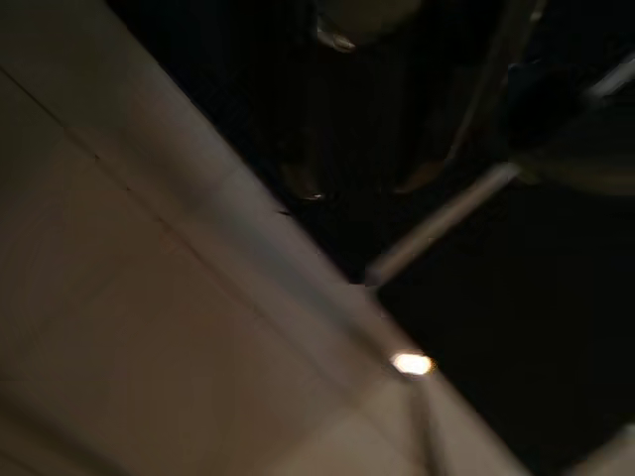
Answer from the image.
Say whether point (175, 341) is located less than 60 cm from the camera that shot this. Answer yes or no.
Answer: no
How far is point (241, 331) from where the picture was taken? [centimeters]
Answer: 85.4 cm
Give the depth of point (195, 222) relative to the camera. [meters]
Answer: 0.796 m
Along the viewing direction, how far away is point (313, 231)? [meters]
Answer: 0.795 m
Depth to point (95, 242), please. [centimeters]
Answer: 81.7 cm
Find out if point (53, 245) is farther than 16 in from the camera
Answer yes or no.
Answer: yes
